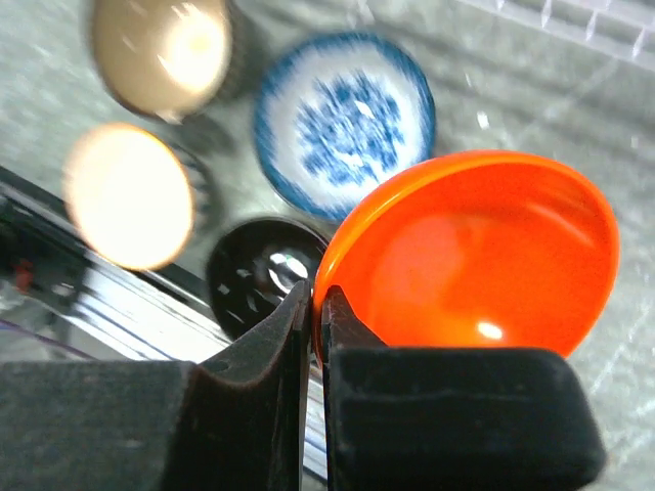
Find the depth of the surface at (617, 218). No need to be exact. about 28 cm
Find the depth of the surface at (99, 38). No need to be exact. about 28 cm
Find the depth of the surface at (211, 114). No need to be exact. about 33 cm
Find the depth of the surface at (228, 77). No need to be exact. about 27 cm
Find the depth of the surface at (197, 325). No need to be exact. about 38 cm
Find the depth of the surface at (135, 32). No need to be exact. about 30 cm
